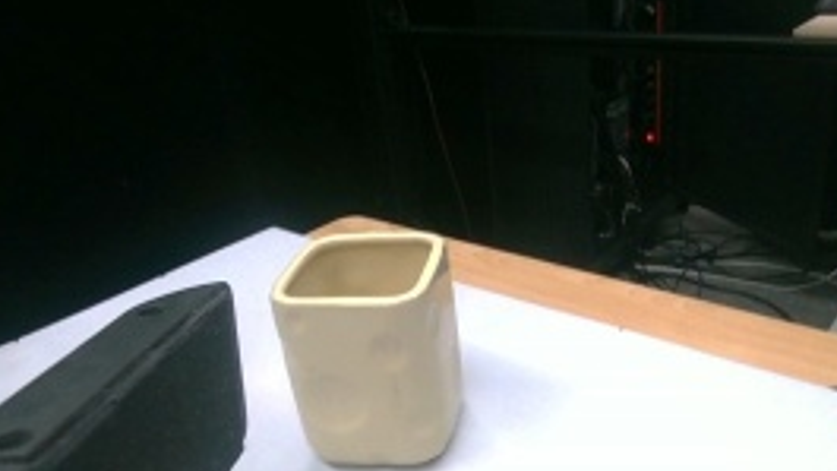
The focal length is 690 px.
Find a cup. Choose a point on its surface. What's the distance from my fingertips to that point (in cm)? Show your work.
Where the fingertips would meet: pixel (540, 302), depth ~ 11.2 cm
Cup: pixel (371, 349), depth ~ 33.4 cm
Forward = object depth - fingertip depth = 33.4 - 11.2 = 22.2 cm
Right of the fingertips ~ -6.5 cm
Down from the fingertips ~ 3.6 cm
Straight-line distance = sqrt(forward**2 + right**2 + down**2) = sqrt(22.2**2 + (-6.5)**2 + 3.6**2) = 23.4 cm
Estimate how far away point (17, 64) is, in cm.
104.4
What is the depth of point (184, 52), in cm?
126.3
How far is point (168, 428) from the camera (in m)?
0.076
